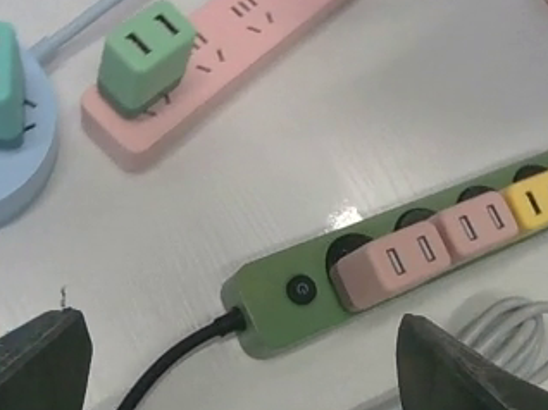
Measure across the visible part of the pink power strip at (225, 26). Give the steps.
Physical size ≈ 4.5 cm
Edge pixels: (207, 4), (258, 65)
Size in the image = √((258 − 207)² + (65 − 4)²) = 80 px
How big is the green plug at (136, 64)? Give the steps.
Physical size ≈ 5.3 cm
Edge pixels: (102, 92), (188, 23)
Size in the image = √((188 − 102)² + (92 − 23)²) = 110 px
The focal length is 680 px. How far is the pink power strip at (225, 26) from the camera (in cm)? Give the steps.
Distance from the camera = focal length × physical size ÷ size in the image = 680 × 4.5 ÷ 80 = 38.2 cm
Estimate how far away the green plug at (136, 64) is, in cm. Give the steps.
Distance from the camera = focal length × physical size ÷ size in the image = 680 × 5.3 ÷ 110 = 32.8 cm
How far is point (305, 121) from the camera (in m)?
0.405
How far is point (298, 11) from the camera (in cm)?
39.4
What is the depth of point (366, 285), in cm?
31.1
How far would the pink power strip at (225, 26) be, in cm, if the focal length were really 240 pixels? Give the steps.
Distance from the camera = focal length × physical size ÷ size in the image = 240 × 4.5 ÷ 80 = 13.5 cm
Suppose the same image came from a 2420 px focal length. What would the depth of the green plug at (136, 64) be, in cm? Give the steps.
Distance from the camera = focal length × physical size ÷ size in the image = 2420 × 5.3 ÷ 110 = 116.6 cm
